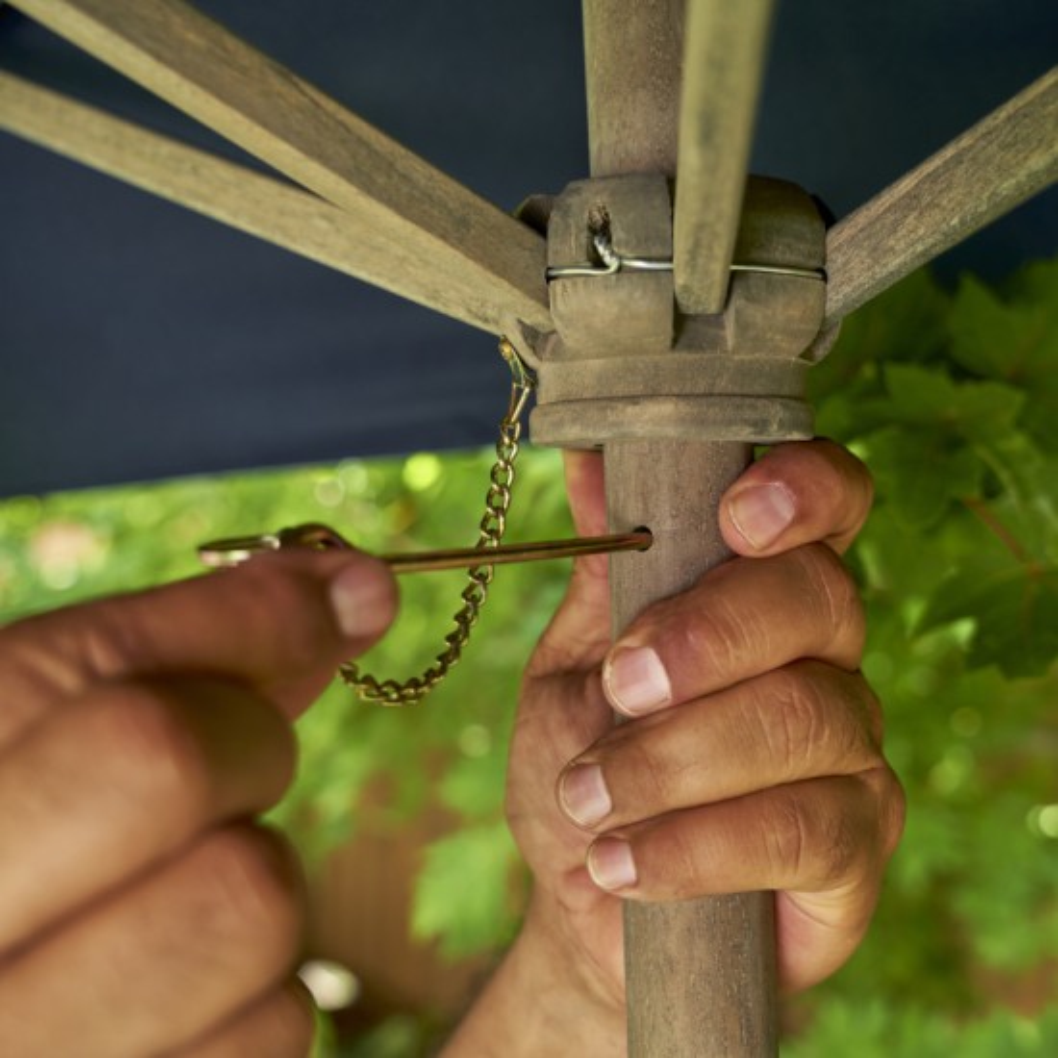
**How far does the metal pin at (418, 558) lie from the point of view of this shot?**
35.4cm

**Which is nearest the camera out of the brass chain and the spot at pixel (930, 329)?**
The brass chain

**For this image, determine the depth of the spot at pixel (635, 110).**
37.7cm

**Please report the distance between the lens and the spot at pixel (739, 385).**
37.3cm

